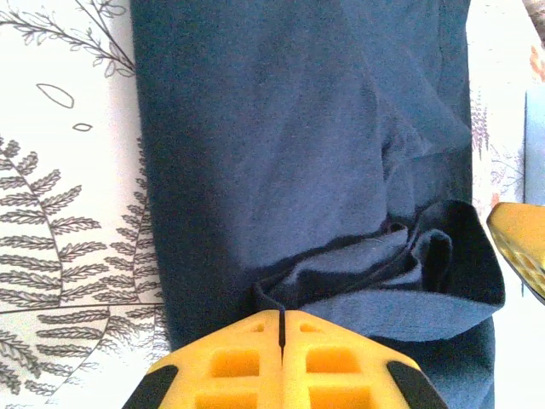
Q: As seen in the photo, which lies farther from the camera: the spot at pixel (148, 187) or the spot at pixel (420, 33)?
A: The spot at pixel (420, 33).
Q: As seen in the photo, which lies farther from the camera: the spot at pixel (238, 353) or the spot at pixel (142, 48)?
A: The spot at pixel (142, 48).
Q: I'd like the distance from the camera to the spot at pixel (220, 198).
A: About 10.8 cm.
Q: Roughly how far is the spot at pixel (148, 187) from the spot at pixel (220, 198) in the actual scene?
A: About 2.2 cm.
